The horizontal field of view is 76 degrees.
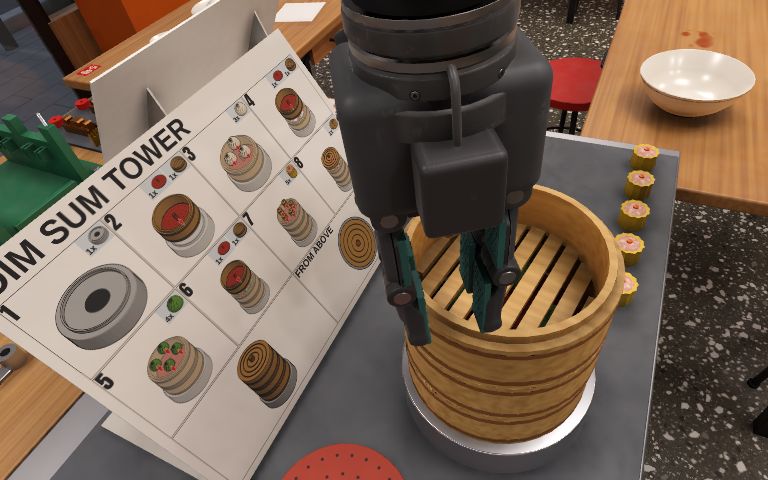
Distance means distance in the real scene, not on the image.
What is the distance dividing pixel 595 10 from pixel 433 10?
132.15 inches

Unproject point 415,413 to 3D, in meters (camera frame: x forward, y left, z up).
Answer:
(0.482, -0.031, -0.170)

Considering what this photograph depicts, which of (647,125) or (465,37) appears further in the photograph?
(647,125)

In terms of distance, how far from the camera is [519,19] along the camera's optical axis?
300.4cm

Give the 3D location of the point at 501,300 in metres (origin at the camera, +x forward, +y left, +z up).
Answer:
(0.271, -0.065, -0.033)

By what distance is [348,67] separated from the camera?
18.9cm

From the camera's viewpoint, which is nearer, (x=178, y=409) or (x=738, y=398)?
(x=178, y=409)

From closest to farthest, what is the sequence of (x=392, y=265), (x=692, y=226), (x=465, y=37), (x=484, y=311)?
(x=465, y=37)
(x=392, y=265)
(x=484, y=311)
(x=692, y=226)

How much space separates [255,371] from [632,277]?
434mm

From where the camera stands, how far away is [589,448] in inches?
18.61

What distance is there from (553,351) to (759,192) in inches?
27.53

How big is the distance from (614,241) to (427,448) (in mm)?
270

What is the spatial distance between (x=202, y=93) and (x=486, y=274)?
380 millimetres

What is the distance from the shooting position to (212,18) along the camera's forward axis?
717 mm

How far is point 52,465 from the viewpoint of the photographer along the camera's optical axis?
532 mm

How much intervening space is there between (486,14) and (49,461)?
0.632m

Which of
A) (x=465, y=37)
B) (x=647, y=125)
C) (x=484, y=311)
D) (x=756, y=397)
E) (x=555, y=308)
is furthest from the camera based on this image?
(x=756, y=397)

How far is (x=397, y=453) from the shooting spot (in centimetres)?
49.0

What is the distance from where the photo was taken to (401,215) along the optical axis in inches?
8.37

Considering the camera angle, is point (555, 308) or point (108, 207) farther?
point (108, 207)

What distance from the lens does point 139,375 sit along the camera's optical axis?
424 millimetres

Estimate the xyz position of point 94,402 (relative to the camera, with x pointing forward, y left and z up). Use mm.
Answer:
(579, 341, -191)

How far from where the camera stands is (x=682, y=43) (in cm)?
114.7
